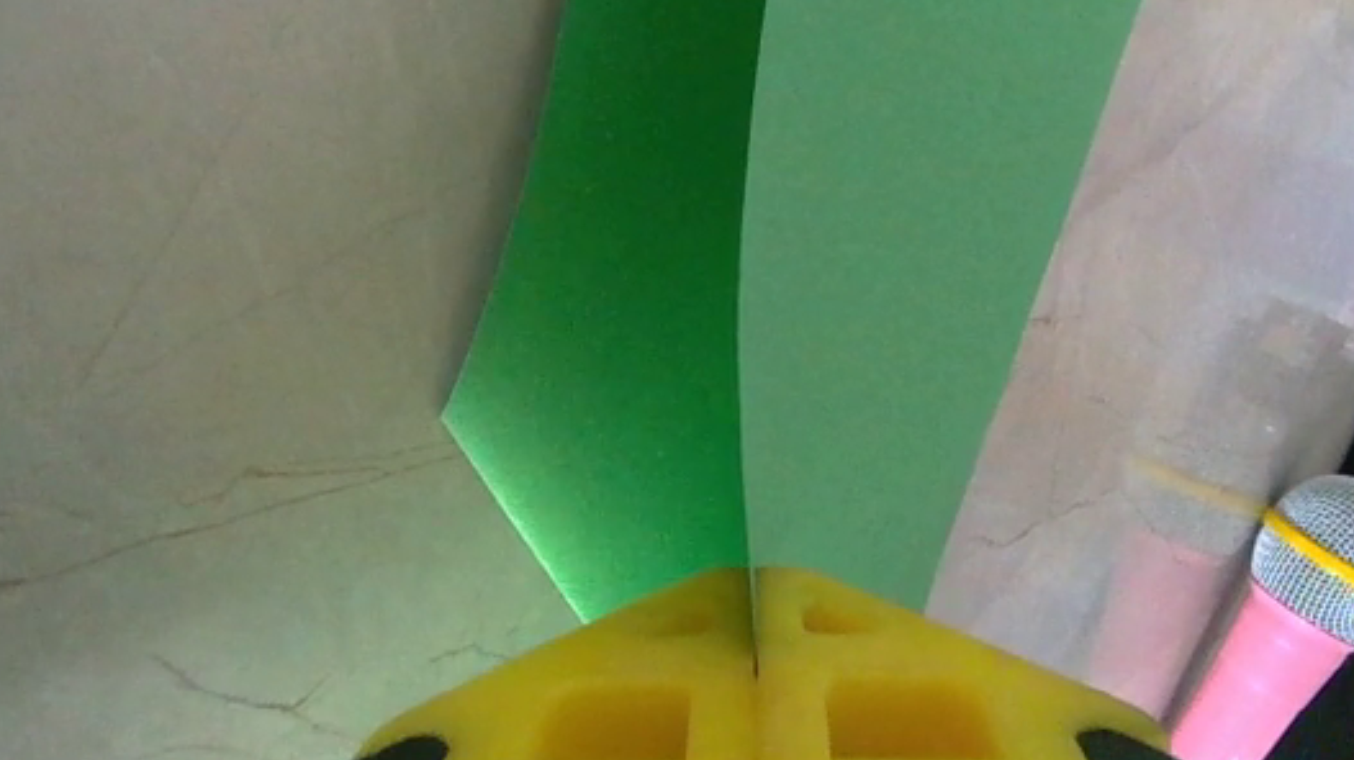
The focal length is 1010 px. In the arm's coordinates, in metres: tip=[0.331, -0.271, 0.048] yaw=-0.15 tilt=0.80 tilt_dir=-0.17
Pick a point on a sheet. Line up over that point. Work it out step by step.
Sheet: at (944, 62)
Going straight down, the gripper lands at: (640, 538)
Gap right in the image ~ 0.060 m
Gap up in the image ~ 0.034 m
Image right, in the arm's axes = (cos(yaw), sin(yaw)) = (cos(-0.15), sin(-0.15)) = (0.989, -0.149)
Image up, in the arm's axes = (-sin(yaw), cos(yaw)) = (0.149, 0.989)
Move = gap right * image right + gap up * image up = 0.060 * (0.989, -0.149) + 0.034 * (0.149, 0.989) = (0.064, 0.025) m
New position = tip + move = (0.331, -0.271) + (0.064, 0.025) = (0.395, -0.246) m
Length of the move = sqrt(0.064**2 + 0.025**2) = 0.069 m
Lined up before the move (within 0.02 m)? 0.069 >= 0.02, so no
